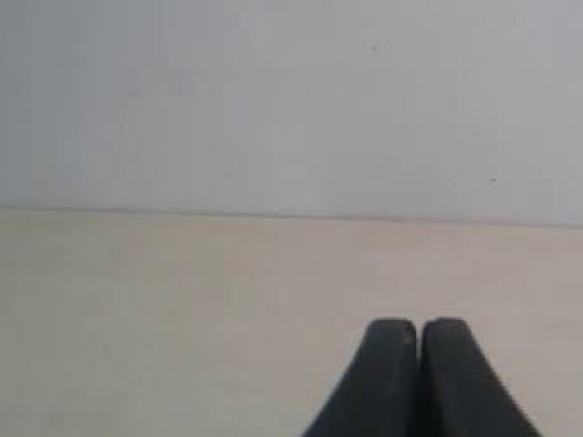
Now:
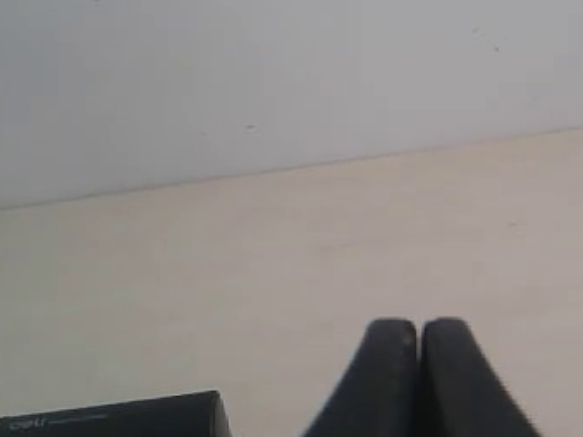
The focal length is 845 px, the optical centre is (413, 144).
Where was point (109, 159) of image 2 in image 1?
[361, 186]
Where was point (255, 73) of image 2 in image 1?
[507, 131]
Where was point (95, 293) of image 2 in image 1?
[340, 322]
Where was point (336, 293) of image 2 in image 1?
[563, 378]
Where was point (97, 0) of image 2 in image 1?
[376, 49]
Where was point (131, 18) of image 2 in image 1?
[403, 67]
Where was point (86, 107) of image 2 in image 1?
[350, 139]
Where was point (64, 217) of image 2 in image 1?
[316, 233]
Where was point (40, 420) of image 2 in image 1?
out of view
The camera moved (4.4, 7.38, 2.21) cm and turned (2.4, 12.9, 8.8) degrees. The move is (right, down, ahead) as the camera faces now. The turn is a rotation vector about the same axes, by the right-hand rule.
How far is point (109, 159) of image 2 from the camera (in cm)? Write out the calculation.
Same point in image 1: (361, 186)
Lens distortion: small
Corrected for the turn = (361, 186) rotated by (-2.4, -12.9, -8.8) degrees = (175, 247)
Disparity in y = 247 - 159 = 88 px
Pixels from centre = 247 - 144 = 103 px
Depth = (focal length · move down - pixels from centre · move ahead) / disparity = (845 · 7.38 - 103 · 2.21) / 88 = (6236.1 - 227.63) / 88 = 6008.47 / 88 = 68.3 cm
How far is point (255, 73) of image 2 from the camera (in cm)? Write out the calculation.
Same point in image 1: (507, 131)
Lens distortion: small
Corrected for the turn = (507, 131) rotated by (-2.4, -12.9, -8.8) degrees = (316, 167)
Disparity in y = 167 - 73 = 94 px
Pixels from centre = 167 - 144 = 23 px
Depth = (focal length · move down - pixels from centre · move ahead) / disparity = (845 · 7.38 - 23 · 2.21) / 94 = (6236.1 - 50.83) / 94 = 6185.27 / 94 = 65.8 cm
